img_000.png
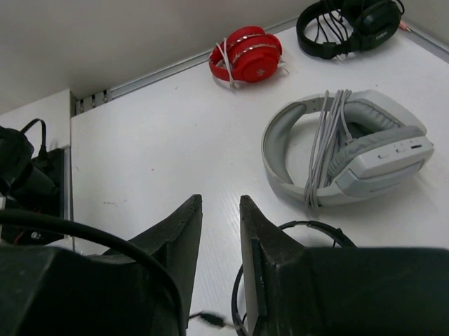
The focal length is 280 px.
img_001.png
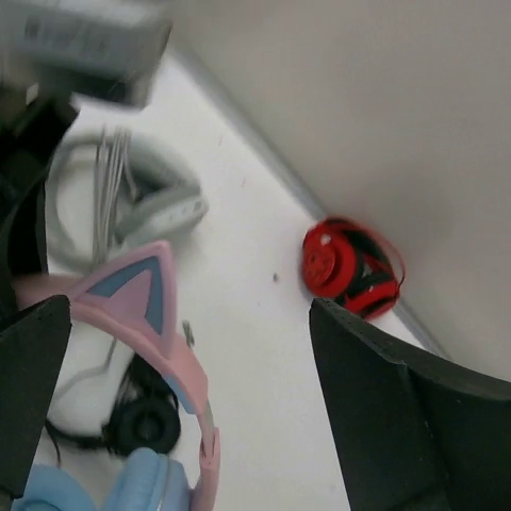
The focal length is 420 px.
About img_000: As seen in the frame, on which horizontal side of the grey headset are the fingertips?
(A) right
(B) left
B

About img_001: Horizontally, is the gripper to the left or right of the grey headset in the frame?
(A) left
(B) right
B

